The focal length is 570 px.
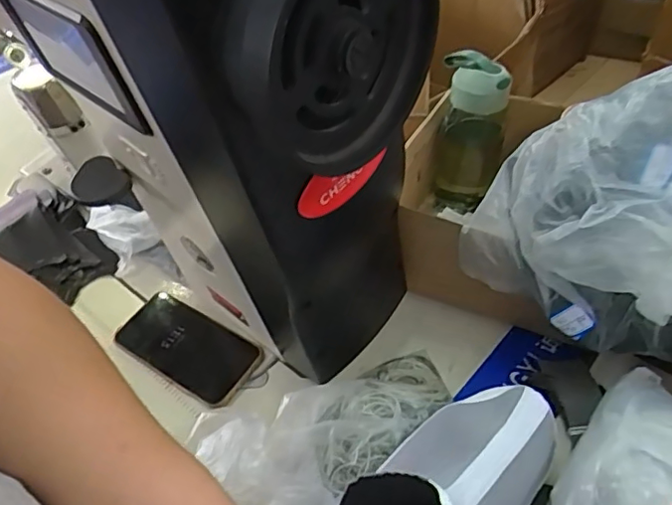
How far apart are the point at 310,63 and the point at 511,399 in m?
0.287

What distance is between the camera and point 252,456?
432 mm

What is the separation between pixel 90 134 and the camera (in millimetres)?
673

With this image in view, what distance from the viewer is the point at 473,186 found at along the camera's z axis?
2.355 feet

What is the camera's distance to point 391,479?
27.7cm

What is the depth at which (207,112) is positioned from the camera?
10.92 inches

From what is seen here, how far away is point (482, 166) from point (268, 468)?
1.407 feet

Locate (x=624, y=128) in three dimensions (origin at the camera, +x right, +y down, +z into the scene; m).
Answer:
(0.228, -0.098, 0.448)

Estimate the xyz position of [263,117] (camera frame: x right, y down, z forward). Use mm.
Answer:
(-33, -61, 258)

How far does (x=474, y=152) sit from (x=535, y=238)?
248 mm

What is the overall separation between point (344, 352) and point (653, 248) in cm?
26.9

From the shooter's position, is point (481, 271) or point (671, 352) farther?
point (481, 271)

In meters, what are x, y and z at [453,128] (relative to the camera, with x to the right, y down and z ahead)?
(0.139, -0.146, 0.669)

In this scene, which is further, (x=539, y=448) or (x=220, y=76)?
(x=539, y=448)

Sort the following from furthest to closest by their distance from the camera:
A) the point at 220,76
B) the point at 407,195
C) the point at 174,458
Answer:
the point at 407,195 → the point at 174,458 → the point at 220,76

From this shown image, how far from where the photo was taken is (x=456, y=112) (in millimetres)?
628

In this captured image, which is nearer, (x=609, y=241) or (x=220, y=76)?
(x=220, y=76)

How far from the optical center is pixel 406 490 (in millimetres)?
280

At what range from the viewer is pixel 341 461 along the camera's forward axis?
0.451 metres

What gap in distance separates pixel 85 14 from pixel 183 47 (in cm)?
7.8

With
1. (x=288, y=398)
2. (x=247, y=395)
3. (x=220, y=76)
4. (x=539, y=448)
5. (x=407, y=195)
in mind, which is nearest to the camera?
(x=220, y=76)

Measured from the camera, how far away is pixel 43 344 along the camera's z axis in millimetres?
296

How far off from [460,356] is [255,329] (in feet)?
0.666
